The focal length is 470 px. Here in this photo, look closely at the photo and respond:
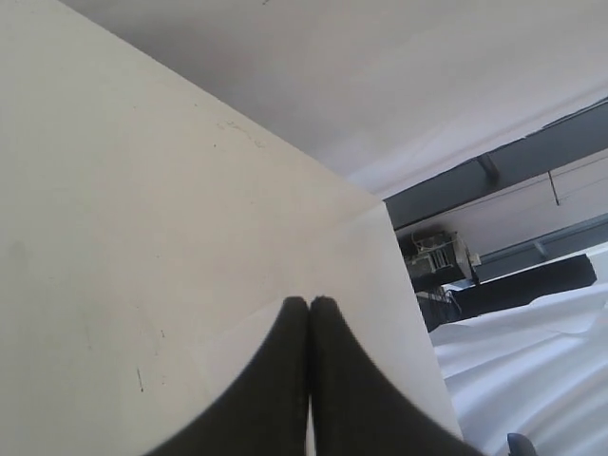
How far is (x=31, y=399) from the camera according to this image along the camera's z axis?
0.231 meters

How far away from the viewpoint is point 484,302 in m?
3.535

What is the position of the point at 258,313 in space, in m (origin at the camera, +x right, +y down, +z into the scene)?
(-0.039, 0.096, 0.419)

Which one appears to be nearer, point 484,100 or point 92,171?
point 92,171

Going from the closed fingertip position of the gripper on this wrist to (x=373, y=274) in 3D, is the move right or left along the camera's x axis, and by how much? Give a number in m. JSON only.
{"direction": "right", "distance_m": 0.106}

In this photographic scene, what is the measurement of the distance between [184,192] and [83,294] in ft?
0.463

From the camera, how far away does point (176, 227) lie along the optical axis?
372 millimetres

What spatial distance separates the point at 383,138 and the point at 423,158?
5.47 inches

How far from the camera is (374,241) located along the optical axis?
2.558 feet

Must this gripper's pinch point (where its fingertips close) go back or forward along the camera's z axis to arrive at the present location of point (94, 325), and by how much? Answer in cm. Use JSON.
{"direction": "forward", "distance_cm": 15.7}

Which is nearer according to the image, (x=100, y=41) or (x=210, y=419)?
(x=210, y=419)

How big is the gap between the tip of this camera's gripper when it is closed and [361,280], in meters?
0.551

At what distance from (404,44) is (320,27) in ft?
0.419

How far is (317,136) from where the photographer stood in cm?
75.6

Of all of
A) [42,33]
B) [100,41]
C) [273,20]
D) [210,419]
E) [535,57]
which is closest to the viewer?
[210,419]

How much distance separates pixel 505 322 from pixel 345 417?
2.322m

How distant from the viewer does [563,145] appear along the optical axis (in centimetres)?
231.5

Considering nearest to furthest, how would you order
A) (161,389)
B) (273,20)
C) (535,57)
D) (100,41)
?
(161,389) → (100,41) → (273,20) → (535,57)

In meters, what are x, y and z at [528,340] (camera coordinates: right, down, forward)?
(0.986, 0.584, 2.063)

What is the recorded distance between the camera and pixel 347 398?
73 millimetres

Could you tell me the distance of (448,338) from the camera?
2236mm

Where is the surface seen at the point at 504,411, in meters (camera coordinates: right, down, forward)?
(0.843, 0.856, 1.973)

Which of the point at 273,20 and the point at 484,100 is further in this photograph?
the point at 484,100

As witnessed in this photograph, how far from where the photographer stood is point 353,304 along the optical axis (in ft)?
1.981

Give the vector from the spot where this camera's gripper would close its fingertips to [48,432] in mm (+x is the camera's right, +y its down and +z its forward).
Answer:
(-126, 79, 111)

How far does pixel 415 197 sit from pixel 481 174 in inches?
13.67

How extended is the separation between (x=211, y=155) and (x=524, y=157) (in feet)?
7.420
